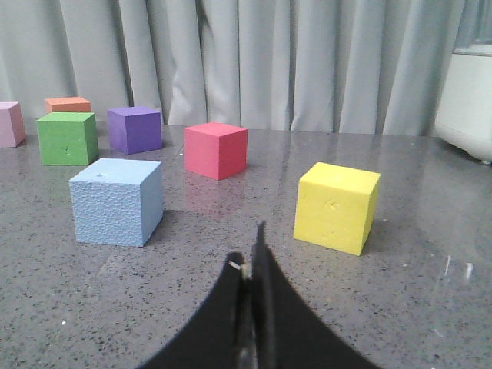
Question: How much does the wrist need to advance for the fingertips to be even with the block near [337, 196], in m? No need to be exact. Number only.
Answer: 0.20

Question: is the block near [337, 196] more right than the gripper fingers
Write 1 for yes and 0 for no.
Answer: 1

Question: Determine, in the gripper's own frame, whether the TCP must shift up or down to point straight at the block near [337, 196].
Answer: down

